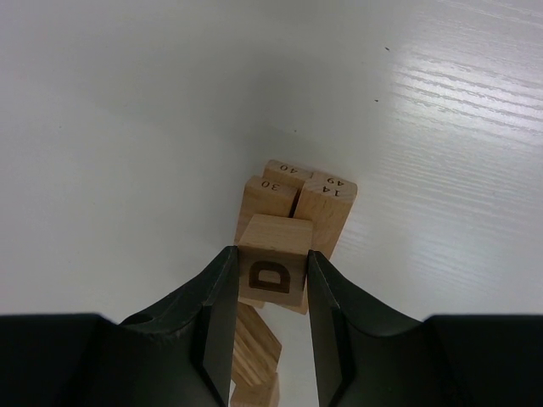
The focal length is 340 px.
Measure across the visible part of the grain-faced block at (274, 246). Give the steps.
Actual size ≈ 3.8 cm
Endpoints: (265, 300), (279, 217)
Apparent size = √((279 − 265)² + (300 − 217)²) = 84 px
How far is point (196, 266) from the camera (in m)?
0.228
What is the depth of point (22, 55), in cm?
18.9
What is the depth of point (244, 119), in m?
0.176
